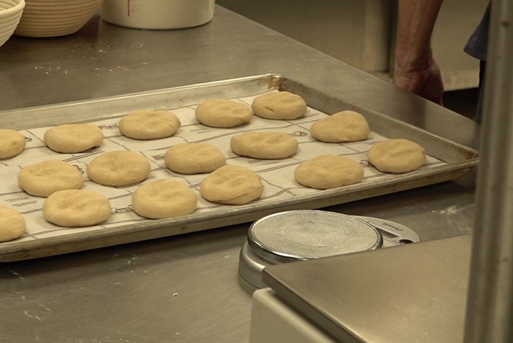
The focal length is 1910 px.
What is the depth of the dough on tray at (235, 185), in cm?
255.7
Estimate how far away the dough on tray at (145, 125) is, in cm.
274.2
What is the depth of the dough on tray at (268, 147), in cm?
267.5
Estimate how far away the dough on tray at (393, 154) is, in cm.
261.9
